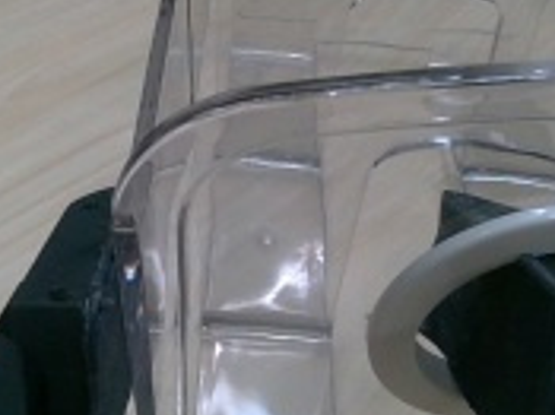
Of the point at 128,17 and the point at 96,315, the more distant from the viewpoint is the point at 128,17.
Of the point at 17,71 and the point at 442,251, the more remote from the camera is the point at 17,71.
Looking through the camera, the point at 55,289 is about 7.4 cm away.
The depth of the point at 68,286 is 7.5 cm.
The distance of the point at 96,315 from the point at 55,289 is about 0.5 cm.
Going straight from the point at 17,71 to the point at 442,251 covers 27.9 cm.
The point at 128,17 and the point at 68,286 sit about 30.7 cm from each other.
